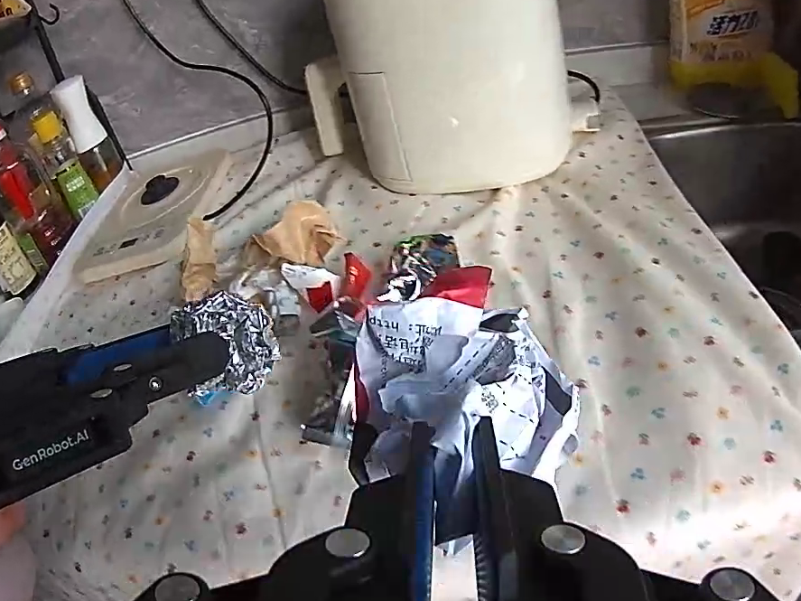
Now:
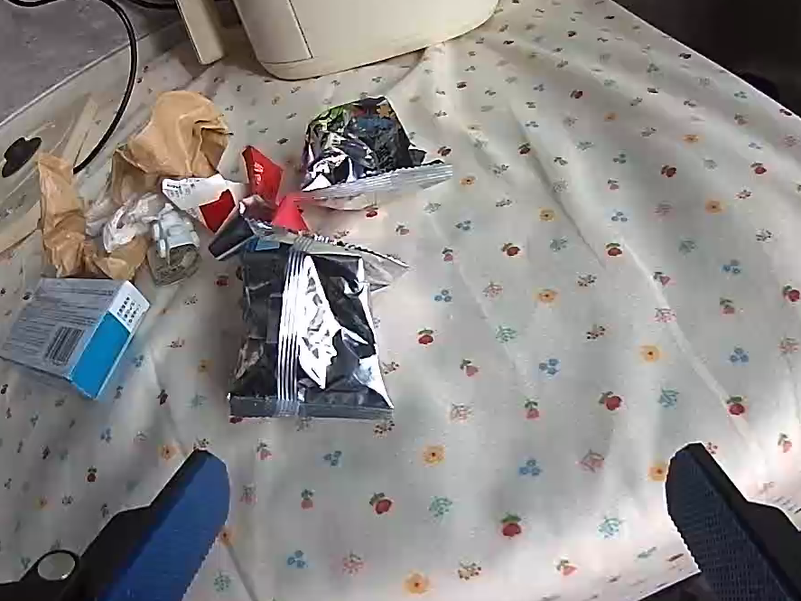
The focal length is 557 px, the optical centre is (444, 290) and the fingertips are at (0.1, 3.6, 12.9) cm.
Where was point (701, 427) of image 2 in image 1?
[594, 515]
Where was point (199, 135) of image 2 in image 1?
[314, 235]
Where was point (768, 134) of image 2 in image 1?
[731, 312]
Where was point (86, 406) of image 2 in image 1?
[195, 408]
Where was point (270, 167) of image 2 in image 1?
[362, 270]
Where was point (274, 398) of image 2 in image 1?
[332, 434]
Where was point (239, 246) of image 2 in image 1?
[329, 331]
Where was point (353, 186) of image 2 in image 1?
[416, 303]
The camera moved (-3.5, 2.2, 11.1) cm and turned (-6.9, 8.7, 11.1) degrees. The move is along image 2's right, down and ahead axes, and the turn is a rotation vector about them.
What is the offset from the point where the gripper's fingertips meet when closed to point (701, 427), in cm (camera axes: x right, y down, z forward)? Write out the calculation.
Same point in image 1: (594, 515)
Lens distortion: noticeable, but triangulation still works here
With the camera's turn undone = (594, 515) rotated by (6.9, -8.7, -11.1) degrees = (534, 412)
Shift in x = 534 - 701 = -167 px
Pixels from centre = 534 - 444 = 90 px
Depth = (focal length · move right - pixels from centre · move ahead) / shift = (557 · (-3.5) - 90 · 11.1) / (-167) = (-1949.5 - 999) / (-167) = -2948.5 / (-167) = 17.7 cm
Right of the camera ≈ 9.0 cm
Down from the camera ≈ 4.8 cm
Offset = (right, down, depth) - fingertips = (9.0, 4.8, 17.7) - (0.1, 3.6, 12.9) = (8.9, 1.2, 4.8) cm
Is that point where the fingertips would close? no
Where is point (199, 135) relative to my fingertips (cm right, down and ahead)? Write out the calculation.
Same point in image 1: (314, 235)
Lens distortion: too large to triangulate
Estimated depth ≈ 28.1 cm
Right of the camera ≈ -13.7 cm
Down from the camera ≈ -8.7 cm
Offset = (right, down, depth) - fingertips = (-13.7, -8.7, 28.1) - (0.1, 3.6, 12.9) = (-13.8, -12.3, 15.2) cm
Is that point where the fingertips would close? no
